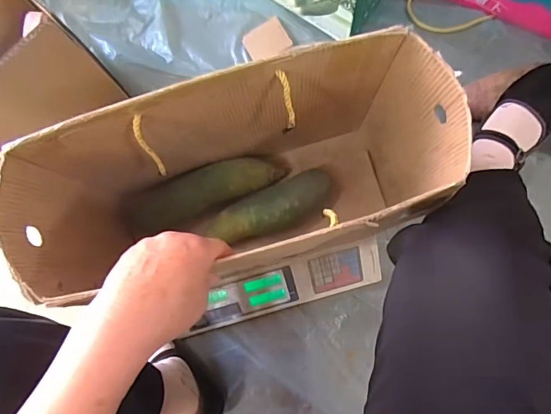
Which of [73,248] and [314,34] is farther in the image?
[314,34]

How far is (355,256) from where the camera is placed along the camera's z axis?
62.8cm

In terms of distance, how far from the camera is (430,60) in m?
0.361

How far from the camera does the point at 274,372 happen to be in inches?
26.23

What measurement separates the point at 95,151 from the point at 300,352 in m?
0.433

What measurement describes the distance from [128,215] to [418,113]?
381mm

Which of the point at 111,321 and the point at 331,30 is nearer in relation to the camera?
the point at 111,321

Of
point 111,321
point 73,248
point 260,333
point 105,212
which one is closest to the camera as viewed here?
point 111,321

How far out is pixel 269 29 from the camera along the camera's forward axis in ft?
2.435

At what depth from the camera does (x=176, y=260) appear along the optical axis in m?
0.298

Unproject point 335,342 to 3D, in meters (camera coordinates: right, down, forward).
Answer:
(0.094, 0.215, 0.661)

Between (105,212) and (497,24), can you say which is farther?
(497,24)

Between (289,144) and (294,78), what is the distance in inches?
8.09

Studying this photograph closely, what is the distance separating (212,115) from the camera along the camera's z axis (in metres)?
0.443

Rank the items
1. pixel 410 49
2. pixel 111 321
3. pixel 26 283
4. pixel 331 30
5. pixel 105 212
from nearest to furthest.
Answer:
pixel 111 321
pixel 26 283
pixel 410 49
pixel 105 212
pixel 331 30

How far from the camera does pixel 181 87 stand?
365 millimetres

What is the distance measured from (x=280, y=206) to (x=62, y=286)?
26.4 centimetres

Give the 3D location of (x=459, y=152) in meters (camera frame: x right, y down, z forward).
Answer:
(0.152, -0.044, 0.354)

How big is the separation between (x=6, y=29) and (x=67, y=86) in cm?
16.0

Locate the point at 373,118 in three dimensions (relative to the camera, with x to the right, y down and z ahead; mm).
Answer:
(123, -111, 543)

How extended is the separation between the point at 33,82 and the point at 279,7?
0.428 metres

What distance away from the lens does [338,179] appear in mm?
596

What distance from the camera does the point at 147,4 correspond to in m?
0.789
